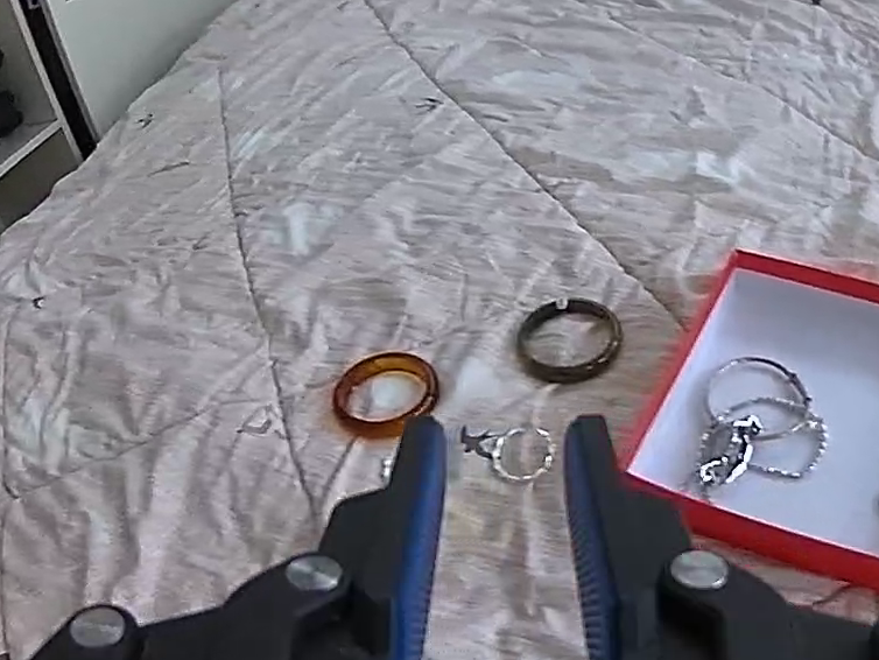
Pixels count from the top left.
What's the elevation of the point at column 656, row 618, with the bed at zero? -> 281 millimeters
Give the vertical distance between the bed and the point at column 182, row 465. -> 0 millimeters
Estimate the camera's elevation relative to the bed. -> 361 millimeters
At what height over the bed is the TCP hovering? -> 255 millimeters
